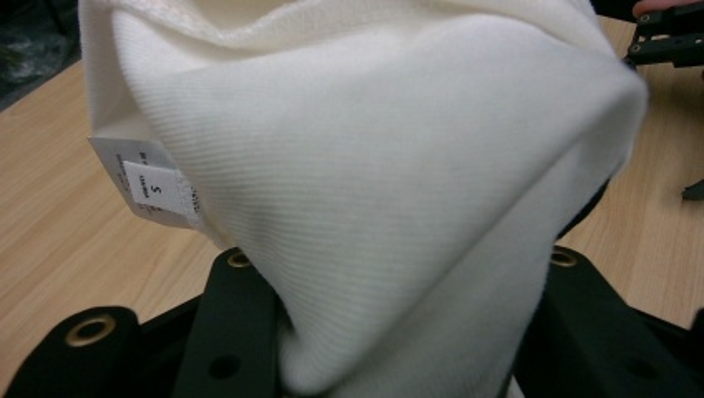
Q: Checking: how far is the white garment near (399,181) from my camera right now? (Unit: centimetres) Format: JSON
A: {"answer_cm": 5.2}
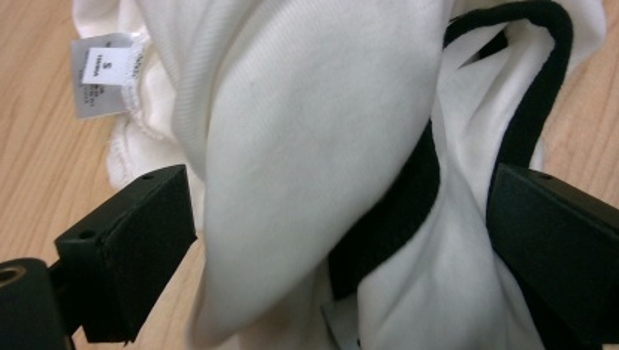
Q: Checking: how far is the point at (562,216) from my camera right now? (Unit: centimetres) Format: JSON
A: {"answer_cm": 6.6}
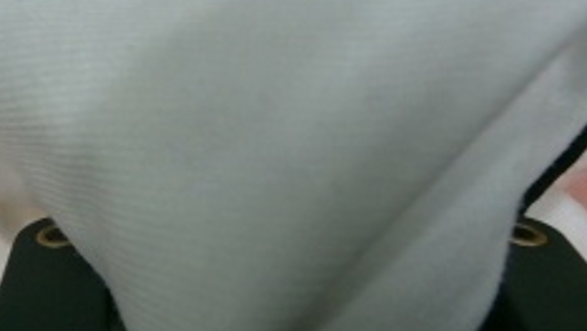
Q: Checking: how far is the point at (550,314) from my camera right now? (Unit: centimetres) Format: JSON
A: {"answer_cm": 6.9}
